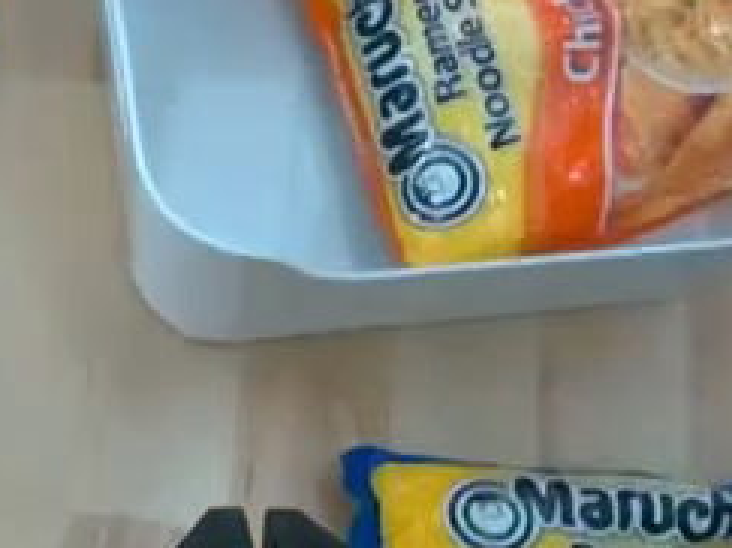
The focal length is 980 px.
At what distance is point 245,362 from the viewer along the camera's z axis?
27.0 cm

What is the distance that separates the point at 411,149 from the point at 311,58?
0.06 meters

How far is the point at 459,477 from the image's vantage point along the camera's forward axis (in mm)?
255

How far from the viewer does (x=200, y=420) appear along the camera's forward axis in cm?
26.0

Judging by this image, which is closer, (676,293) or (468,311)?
(468,311)

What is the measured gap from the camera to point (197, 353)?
0.27 metres

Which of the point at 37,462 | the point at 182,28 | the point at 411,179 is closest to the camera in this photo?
the point at 37,462

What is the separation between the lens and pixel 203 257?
20.4 cm

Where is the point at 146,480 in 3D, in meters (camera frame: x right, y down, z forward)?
(-0.058, 0.055, 0.250)

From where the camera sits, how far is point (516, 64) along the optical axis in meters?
0.27

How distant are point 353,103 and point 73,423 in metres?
0.12

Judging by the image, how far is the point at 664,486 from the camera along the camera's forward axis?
264 mm

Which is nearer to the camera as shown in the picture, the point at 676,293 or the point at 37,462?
the point at 37,462

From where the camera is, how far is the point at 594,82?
10.64 inches

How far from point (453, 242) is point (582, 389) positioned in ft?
0.22

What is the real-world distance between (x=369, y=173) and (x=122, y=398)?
9.2cm

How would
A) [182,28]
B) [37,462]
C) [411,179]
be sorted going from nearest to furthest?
[37,462]
[411,179]
[182,28]

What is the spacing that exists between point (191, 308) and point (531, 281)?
8.6cm

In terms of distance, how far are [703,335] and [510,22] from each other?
0.368 ft

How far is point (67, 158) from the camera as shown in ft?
0.91

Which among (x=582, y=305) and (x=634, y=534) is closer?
(x=634, y=534)

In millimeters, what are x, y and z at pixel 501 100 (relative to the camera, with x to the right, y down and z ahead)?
(33, -44, 270)

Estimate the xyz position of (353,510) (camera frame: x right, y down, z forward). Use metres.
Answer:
(-0.004, 0.062, 0.254)
